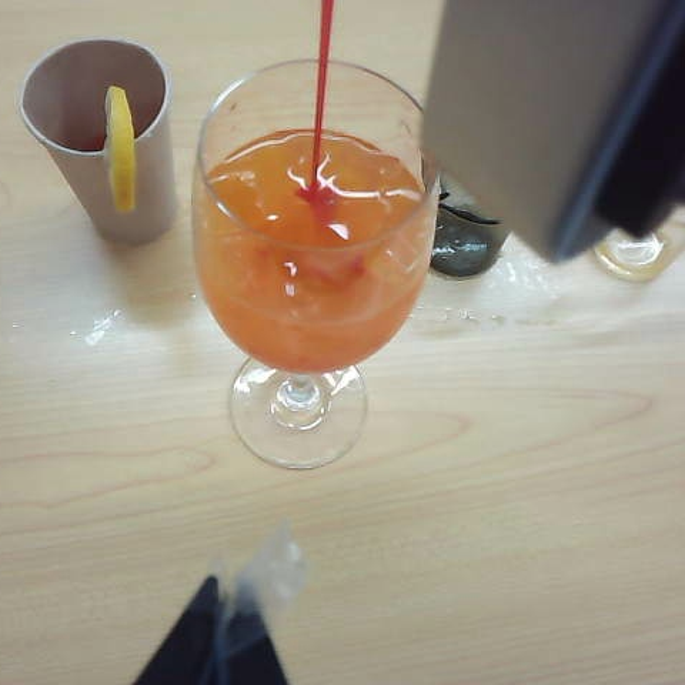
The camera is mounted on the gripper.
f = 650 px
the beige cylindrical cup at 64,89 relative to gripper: 110 mm left, 31 mm up, 298 mm forward.
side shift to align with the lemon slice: 63 mm left.
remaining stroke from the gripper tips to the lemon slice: 217 mm.
